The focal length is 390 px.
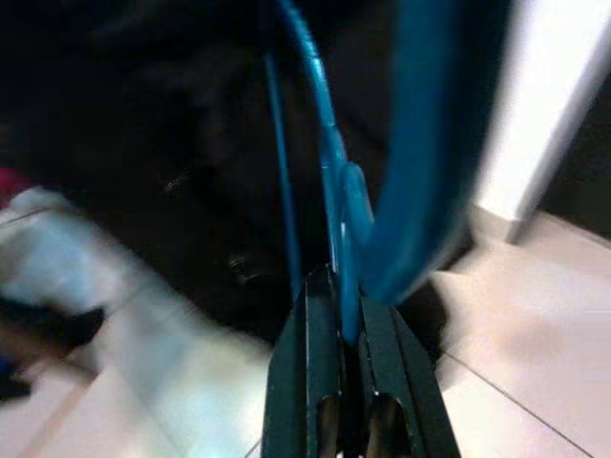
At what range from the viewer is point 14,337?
79.5 cm

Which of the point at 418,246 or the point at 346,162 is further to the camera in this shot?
the point at 346,162

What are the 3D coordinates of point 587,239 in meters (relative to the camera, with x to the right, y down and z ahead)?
(0.694, 0.039, 0.924)

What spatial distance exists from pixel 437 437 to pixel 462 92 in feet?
0.18

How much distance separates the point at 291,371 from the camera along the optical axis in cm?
7.0

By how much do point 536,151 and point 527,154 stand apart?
0.060 feet

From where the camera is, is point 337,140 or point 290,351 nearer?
point 290,351

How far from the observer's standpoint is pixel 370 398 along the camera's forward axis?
0.222 ft

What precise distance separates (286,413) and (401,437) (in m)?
0.02

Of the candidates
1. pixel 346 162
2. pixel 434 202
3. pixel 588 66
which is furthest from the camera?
pixel 588 66

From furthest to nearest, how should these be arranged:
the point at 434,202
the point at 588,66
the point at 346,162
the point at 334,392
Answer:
the point at 588,66
the point at 346,162
the point at 334,392
the point at 434,202

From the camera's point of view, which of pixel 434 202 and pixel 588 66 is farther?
pixel 588 66

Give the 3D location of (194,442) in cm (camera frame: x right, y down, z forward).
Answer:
(-23.7, 47.6, 83.0)

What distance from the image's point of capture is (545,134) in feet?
2.50

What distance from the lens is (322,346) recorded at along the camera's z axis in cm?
7.3

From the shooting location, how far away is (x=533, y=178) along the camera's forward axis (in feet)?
2.71

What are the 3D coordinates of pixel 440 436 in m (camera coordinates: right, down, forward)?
(0.024, 0.037, 0.066)

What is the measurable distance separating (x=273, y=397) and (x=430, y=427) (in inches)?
1.09

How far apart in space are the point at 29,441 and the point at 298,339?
114.7 centimetres

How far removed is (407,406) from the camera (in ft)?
0.22

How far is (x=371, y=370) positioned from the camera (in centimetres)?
7.0

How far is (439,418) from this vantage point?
68 millimetres
